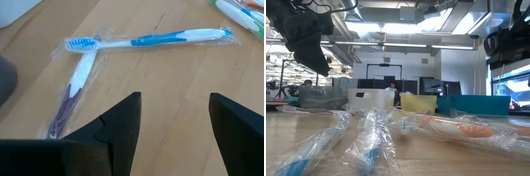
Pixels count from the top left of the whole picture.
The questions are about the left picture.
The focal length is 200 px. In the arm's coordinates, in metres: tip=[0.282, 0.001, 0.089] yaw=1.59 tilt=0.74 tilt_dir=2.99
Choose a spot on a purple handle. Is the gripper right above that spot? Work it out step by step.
Purple handle: at (70, 98)
Going straight down, the gripper lands at: (152, 121)
Gap right in the picture ≈ -0.080 m
Gap up in the picture ≈ 0.019 m
Picture right, in the arm's axes = (cos(yaw), sin(yaw)) = (cos(1.59), sin(1.59)) = (-0.019, 1.000)
Picture up, in the arm's axes = (-sin(yaw), cos(yaw)) = (-1.000, -0.019)
Move = gap right × picture right + gap up × picture up = -0.080 × (-0.019, 1.000) + 0.019 × (-1.000, -0.019) = (-0.017, -0.080) m
New position = tip + move = (0.282, 0.001) + (-0.017, -0.080) = (0.265, -0.079) m
Length of the move = √((-0.017)² + (-0.080)²) = 0.082 m
Lined up (within 0.02 m)? 0.082 ≥ 0.02, so no
